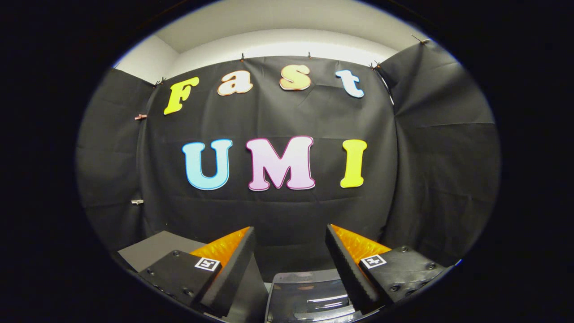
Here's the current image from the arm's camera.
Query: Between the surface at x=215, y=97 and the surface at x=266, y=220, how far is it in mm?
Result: About 877 mm.
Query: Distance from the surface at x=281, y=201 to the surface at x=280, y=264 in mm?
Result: Approximately 498 mm.
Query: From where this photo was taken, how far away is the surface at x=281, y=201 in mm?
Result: I'd say 752 mm.
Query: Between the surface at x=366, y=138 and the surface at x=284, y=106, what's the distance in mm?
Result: roughly 513 mm
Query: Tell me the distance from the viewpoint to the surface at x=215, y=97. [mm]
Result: 715 mm from the camera.
